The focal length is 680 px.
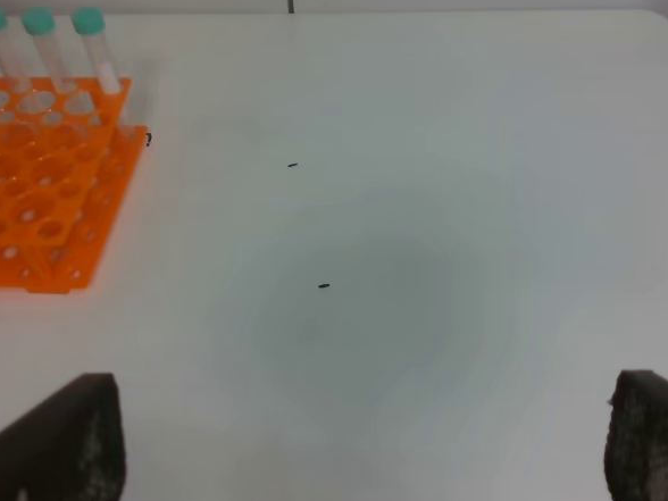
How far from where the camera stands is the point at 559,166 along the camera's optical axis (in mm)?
518

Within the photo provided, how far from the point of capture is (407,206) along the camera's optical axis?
50.2cm

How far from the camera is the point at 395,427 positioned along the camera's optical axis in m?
0.39

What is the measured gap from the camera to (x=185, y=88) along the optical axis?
616 millimetres

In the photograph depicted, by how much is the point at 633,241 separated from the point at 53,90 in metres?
0.42

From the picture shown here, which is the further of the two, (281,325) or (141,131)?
(141,131)

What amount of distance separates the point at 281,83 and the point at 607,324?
0.35 metres

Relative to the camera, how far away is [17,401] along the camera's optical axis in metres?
0.42

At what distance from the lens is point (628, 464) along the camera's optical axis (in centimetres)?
11.3

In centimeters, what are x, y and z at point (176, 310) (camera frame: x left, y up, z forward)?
(10.4, -4.0, 45.4)

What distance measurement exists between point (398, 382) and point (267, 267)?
12.6cm

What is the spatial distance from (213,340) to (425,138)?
0.785 feet

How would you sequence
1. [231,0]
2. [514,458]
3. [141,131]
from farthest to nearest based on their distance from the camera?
[231,0] → [141,131] → [514,458]

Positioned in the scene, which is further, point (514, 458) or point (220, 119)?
point (220, 119)

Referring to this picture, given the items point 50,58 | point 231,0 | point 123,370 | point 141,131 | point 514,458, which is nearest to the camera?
point 514,458

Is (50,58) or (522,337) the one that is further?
(50,58)

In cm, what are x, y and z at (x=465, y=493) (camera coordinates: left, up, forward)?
(-6.9, -12.8, 36.2)

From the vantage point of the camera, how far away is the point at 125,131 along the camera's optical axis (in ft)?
1.77

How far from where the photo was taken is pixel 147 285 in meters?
0.47

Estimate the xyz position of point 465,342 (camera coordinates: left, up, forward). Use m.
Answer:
(-0.081, -0.057, 0.423)

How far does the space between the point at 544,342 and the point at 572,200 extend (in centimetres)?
12.7

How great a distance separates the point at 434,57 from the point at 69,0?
1.239 feet

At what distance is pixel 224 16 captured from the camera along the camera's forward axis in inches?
27.22
